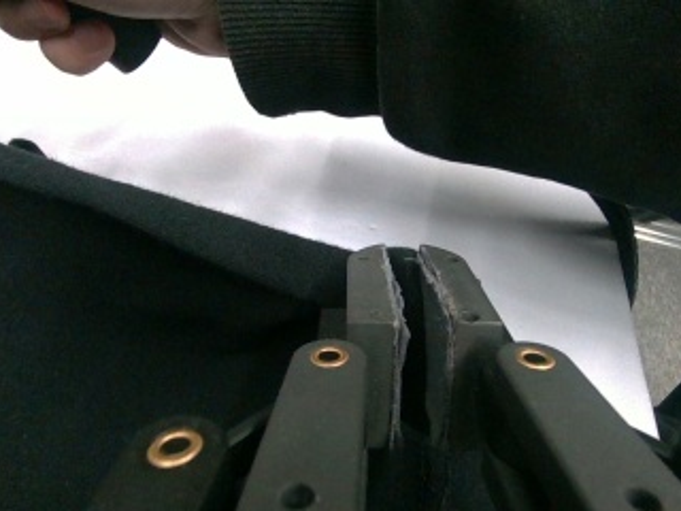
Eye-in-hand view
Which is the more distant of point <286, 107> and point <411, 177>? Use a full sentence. Of point <286, 107> and point <411, 177>, the one farther from the camera is point <411, 177>.
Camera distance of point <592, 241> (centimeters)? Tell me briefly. From the lens, point <592, 241> is about 23 cm away.
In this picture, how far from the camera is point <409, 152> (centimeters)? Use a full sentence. Seen from the camera, point <409, 152> lies at a depth of 26 cm.
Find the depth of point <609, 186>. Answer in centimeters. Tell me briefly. The camera depth at point <609, 186> is 15 cm.
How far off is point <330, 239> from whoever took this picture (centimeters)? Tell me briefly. Point <330, 239> is at a depth of 21 cm.
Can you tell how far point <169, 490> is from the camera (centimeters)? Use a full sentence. As far as I can tell, point <169, 490> is 5 cm from the camera.
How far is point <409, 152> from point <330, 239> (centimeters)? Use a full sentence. A straight line from point <409, 152> to point <330, 239> would be 8 cm long.
